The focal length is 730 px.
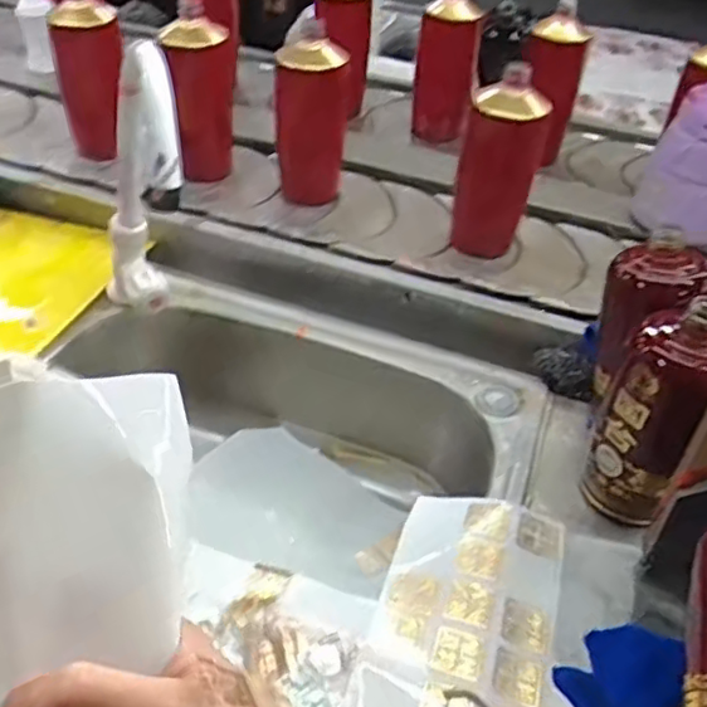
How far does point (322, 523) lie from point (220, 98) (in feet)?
1.67

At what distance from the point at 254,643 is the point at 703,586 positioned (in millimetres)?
277

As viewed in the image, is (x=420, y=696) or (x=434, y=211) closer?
(x=420, y=696)

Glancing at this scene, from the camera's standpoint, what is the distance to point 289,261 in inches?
32.12

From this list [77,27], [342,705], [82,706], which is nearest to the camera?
[82,706]

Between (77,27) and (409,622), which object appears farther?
(77,27)

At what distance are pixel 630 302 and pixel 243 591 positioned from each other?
0.37 m

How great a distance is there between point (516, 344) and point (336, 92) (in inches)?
13.71

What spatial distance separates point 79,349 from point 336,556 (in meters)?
0.34

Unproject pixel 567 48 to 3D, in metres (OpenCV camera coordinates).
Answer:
(0.272, -0.387, 0.931)

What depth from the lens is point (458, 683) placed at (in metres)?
0.47

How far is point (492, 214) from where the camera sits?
2.654 feet

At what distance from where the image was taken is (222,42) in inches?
33.34

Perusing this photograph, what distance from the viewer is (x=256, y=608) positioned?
49.6cm

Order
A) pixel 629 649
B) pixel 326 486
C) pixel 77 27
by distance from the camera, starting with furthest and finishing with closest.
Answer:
pixel 77 27
pixel 326 486
pixel 629 649

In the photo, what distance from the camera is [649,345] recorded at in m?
0.52

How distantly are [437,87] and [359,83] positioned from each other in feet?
0.37

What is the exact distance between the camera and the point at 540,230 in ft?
2.95

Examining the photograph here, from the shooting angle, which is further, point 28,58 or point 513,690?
point 28,58

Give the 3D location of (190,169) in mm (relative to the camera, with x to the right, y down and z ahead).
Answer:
(-205, -232, 927)

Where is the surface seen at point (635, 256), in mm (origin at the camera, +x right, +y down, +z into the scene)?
(226, -78, 588)

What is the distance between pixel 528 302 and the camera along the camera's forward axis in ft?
2.56

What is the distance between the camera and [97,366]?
30.65 inches
